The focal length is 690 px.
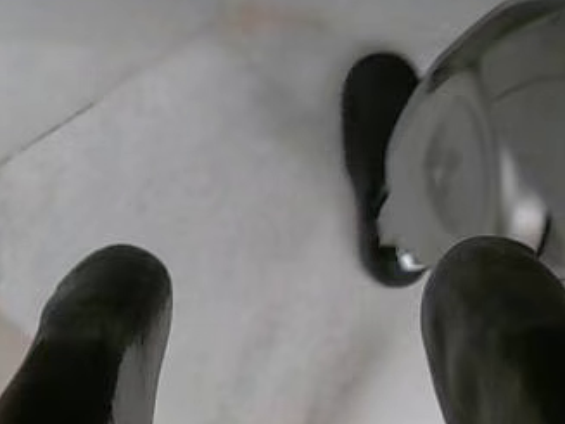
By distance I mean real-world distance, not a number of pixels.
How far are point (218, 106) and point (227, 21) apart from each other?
0.063m

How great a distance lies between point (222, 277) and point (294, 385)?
115mm

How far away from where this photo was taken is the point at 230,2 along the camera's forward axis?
0.531m

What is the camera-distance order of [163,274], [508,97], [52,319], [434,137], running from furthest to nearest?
1. [434,137]
2. [508,97]
3. [163,274]
4. [52,319]

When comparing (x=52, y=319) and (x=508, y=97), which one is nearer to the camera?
(x=52, y=319)

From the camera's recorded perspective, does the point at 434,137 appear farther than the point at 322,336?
No

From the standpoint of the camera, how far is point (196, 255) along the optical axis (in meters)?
0.572

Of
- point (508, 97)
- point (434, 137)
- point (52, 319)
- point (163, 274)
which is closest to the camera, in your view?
point (52, 319)

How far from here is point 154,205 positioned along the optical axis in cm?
56.2

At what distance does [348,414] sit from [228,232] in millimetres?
192

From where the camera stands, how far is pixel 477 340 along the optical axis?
3.27 inches

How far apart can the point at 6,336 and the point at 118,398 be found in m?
0.566

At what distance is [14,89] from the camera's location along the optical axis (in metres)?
0.538

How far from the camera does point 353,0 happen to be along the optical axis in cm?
53.4

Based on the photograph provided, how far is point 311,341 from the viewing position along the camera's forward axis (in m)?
0.589

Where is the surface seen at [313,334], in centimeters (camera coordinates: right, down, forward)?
(2.7, 10.5, 58.8)

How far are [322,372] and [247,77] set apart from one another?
25.5 centimetres

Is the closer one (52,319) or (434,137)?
(52,319)

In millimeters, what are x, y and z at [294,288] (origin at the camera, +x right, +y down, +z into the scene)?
(11, 64, 581)

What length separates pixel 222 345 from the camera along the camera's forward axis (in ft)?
1.929

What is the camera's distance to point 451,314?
3.63 inches

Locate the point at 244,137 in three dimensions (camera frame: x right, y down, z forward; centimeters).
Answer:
(-3.0, -5.8, 55.4)

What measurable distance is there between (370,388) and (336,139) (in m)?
0.217
